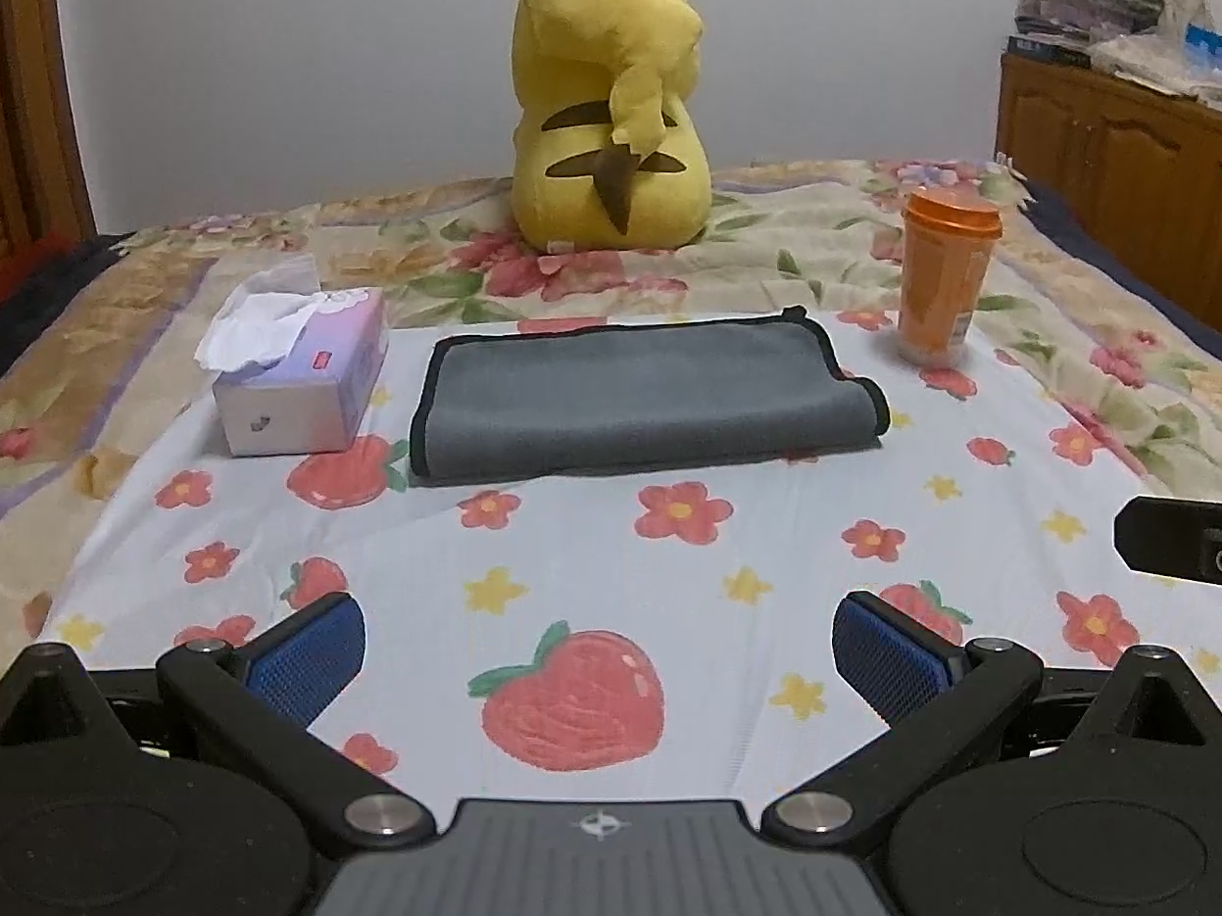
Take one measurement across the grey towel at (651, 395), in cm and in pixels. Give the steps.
Real span ≈ 29.7 cm
Opposite edges: (414, 415), (868, 378)
Span in the image = √((868 − 414)² + (415 − 378)²) = 456 px
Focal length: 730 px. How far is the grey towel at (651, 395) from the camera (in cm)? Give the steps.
Depth = focal length × real span / span in the image = 730 × 29.7 / 456 = 47.5 cm
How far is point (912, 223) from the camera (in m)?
0.505
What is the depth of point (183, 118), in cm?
152.3
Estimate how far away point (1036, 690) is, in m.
0.083
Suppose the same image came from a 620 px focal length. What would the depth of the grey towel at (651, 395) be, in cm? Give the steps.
Depth = focal length × real span / span in the image = 620 × 29.7 / 456 = 40.4 cm
